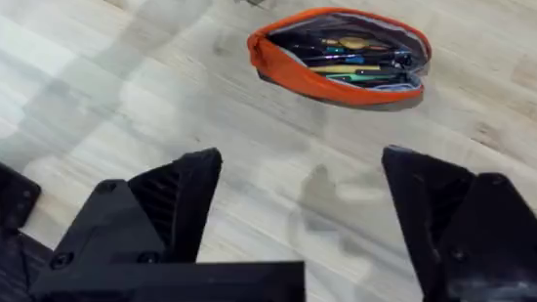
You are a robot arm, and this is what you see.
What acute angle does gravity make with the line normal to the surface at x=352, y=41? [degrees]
roughly 16 degrees

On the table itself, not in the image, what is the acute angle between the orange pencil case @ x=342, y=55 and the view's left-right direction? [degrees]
roughly 13 degrees

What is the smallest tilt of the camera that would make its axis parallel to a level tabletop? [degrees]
roughly 79 degrees

